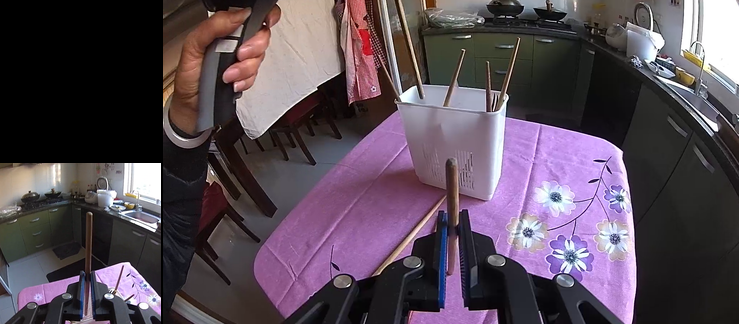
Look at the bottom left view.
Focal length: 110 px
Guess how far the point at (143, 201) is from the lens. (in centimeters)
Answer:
123.6 centimeters
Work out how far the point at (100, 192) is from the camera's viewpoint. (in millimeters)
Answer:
1278 millimeters
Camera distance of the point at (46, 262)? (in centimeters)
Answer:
170.6 centimeters
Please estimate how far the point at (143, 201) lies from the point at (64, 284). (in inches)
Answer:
55.1 inches
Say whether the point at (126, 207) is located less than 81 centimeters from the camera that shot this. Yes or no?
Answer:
no
